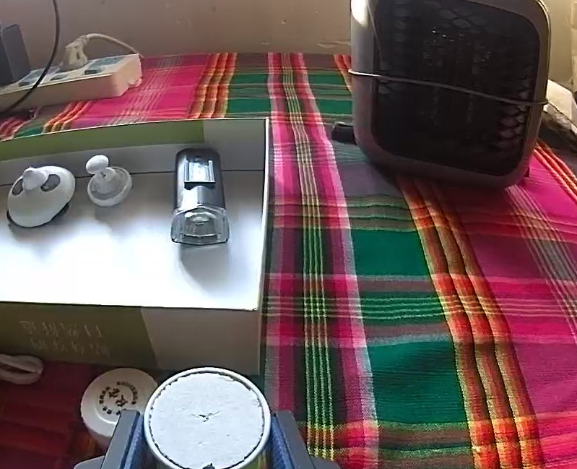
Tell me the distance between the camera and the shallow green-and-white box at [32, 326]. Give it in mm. 138 mm
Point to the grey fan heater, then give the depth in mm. [448, 66], 224 mm
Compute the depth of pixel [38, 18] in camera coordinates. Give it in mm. 493 mm
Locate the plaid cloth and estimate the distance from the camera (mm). [495, 333], 174 mm
